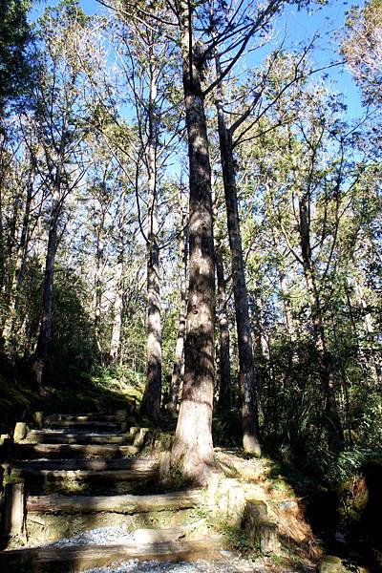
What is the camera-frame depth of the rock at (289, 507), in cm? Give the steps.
Edge pixels: (277, 507), (298, 507)
Physical size across the line of sight ~ 25.1 cm
Size in pixels = 298 - 277 = 21 px
Focal length ~ 370 px
Depth = focal length * physical size / size in pixels = 370 * 25.1 / 21 = 442.2 cm
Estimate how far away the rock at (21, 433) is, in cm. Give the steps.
Edge pixels: (21, 421), (18, 442)
Physical size across the line of sight ~ 36.4 cm
Size in pixels = sqrt((21 - 18)**2 + (442 - 421)**2) = 21 px
Depth = focal length * physical size / size in pixels = 370 * 36.4 / 21 = 641.3 cm
